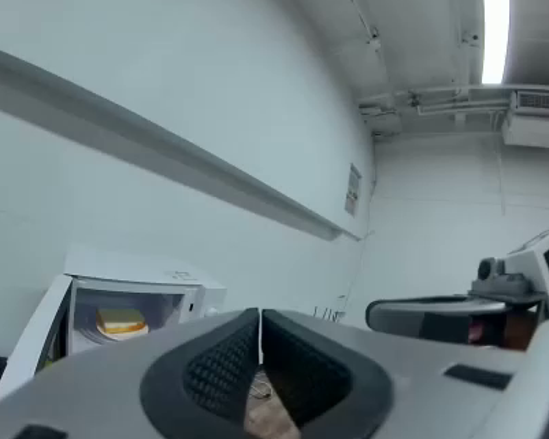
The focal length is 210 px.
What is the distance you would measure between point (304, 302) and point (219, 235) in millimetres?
1265

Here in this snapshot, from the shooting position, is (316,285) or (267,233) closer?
(267,233)

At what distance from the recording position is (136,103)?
0.623 metres

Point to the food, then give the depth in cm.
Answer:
(121,326), 47.5 cm

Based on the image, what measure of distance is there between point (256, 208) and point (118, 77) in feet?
3.540

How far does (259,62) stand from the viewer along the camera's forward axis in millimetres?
1085

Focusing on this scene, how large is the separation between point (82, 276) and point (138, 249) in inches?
20.88

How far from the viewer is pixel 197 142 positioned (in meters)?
0.857

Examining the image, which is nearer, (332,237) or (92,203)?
(92,203)

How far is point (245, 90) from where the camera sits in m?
1.037

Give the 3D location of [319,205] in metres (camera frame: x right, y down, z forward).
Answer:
(0.390, -0.116, 1.761)

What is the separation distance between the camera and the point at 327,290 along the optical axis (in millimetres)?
2384

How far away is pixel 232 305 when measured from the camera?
1302 mm

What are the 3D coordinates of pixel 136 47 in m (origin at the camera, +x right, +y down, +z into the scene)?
(-0.544, -0.688, 0.564)

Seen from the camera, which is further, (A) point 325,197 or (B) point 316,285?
(B) point 316,285

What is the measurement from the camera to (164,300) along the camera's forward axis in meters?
0.605

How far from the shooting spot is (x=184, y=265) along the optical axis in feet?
2.363

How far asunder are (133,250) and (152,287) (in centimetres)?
46.5
